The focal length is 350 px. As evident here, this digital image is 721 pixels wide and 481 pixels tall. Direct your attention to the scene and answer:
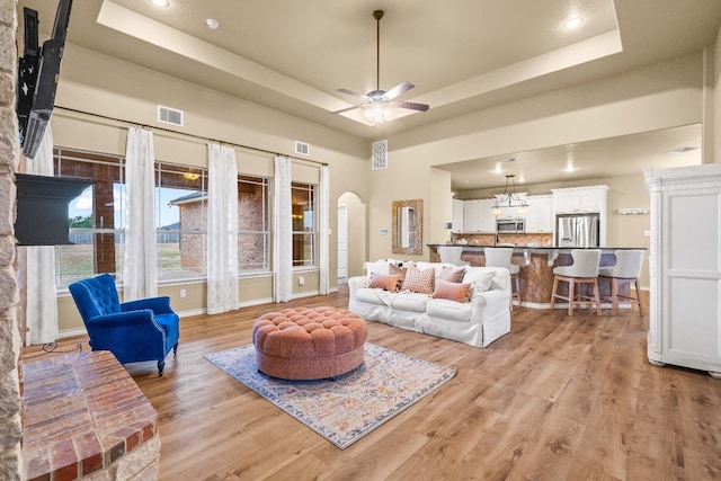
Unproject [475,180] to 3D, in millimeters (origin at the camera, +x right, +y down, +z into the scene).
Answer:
(3228, -1669, 9656)

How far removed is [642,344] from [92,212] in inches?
280

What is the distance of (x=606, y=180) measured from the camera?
9.02 m

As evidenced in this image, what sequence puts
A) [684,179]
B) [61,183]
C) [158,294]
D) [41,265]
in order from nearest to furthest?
1. [61,183]
2. [684,179]
3. [41,265]
4. [158,294]

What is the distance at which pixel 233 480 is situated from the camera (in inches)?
72.6

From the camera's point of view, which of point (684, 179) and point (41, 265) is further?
point (41, 265)

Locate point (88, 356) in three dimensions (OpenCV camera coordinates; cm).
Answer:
(-167, 71, 212)

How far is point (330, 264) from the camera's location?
769 centimetres

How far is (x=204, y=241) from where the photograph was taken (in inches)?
226

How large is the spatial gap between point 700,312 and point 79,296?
5494mm

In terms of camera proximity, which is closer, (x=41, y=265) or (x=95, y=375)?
(x=95, y=375)

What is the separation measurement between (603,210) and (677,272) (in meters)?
6.36

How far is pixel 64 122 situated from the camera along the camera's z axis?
428 cm

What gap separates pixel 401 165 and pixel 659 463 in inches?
257

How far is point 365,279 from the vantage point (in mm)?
5418

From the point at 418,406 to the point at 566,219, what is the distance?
860 centimetres

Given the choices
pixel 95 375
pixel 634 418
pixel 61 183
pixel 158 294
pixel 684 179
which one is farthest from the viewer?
pixel 158 294

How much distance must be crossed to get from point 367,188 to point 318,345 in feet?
19.3

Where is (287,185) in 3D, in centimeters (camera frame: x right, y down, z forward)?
(-138, -105, 655)

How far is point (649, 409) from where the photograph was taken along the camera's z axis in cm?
257

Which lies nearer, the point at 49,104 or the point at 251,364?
the point at 49,104

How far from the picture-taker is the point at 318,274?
290 inches

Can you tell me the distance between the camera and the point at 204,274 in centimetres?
565
